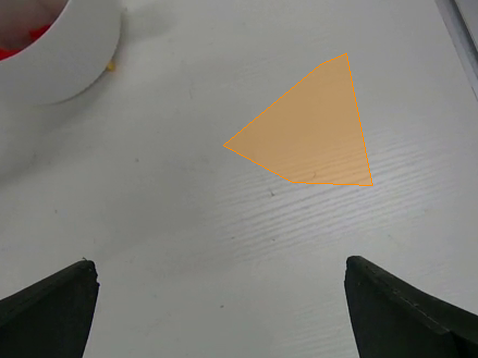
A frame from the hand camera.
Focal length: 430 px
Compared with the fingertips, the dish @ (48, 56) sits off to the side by 5.3in to the left.
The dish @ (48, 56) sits 12.7in from the camera.
